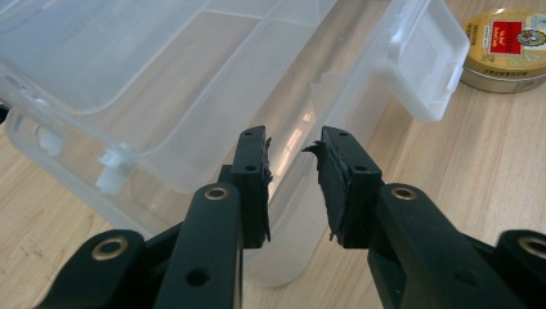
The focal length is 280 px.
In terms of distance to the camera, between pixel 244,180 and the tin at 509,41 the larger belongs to the tin at 509,41.
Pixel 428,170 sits 192 millimetres from the camera.
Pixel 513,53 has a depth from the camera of 198 millimetres.
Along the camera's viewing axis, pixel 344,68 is 261 millimetres out.
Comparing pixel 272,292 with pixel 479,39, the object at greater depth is pixel 479,39.
